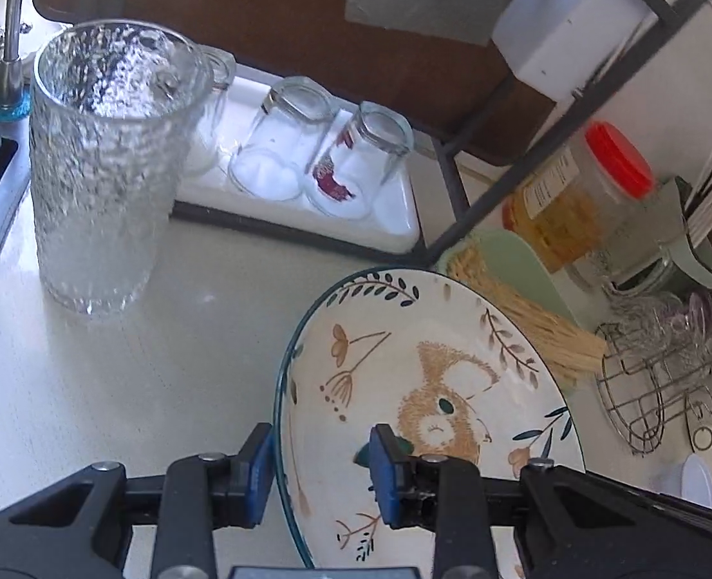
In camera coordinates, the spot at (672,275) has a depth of 475 mm.
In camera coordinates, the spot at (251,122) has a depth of 338 mm.
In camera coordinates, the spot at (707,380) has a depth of 553 mm.
